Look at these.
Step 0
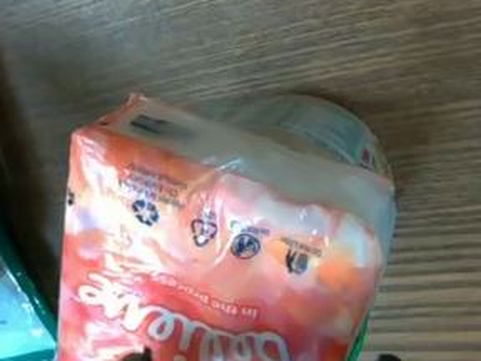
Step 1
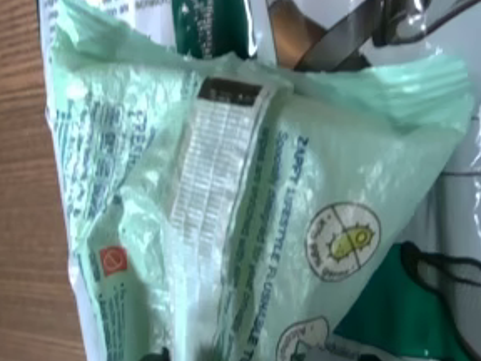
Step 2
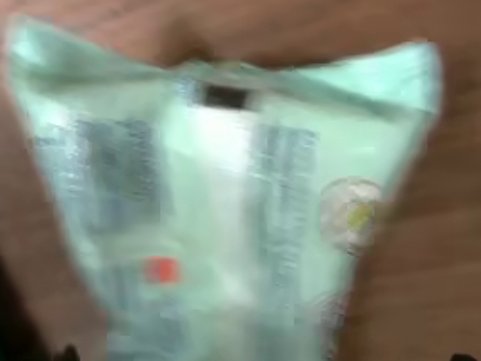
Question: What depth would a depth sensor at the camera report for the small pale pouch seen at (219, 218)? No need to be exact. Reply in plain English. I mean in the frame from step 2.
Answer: About 10 centimeters from the camera.

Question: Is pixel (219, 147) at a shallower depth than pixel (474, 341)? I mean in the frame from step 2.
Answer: yes

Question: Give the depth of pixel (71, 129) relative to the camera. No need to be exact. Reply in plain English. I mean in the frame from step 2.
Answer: The camera is 10 centimeters from pixel (71, 129).

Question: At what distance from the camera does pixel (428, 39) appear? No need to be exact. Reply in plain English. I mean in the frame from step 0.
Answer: The camera is 17 centimeters from pixel (428, 39).

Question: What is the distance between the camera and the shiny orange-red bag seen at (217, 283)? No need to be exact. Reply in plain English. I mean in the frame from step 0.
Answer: That's 8 centimeters.

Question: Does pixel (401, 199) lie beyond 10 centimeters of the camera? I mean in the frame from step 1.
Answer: no

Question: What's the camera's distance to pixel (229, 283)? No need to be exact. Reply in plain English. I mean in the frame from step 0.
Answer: Its depth is about 8 centimeters.

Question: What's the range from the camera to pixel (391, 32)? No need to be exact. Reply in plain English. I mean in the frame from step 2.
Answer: It's roughly 11 centimeters from the lens.

